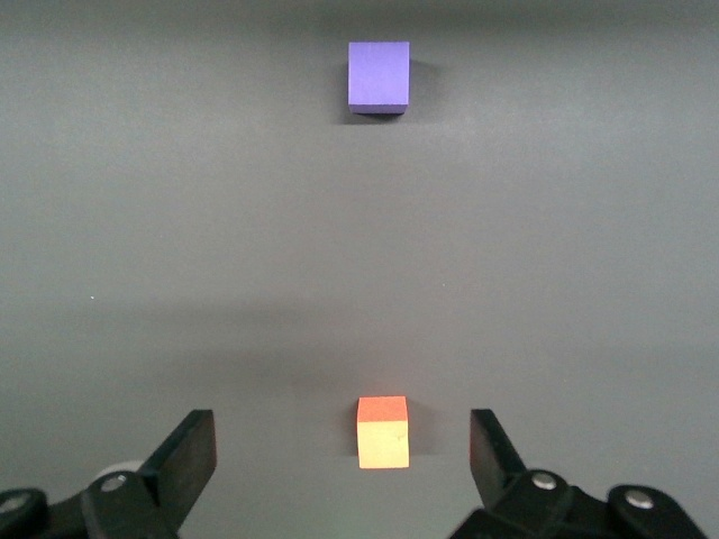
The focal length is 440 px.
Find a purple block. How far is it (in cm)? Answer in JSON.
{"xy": [379, 76], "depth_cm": 43.2}
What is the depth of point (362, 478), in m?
0.590
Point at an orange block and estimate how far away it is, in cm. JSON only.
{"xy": [382, 431], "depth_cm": 51.1}
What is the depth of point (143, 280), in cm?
54.6
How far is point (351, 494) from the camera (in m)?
0.596
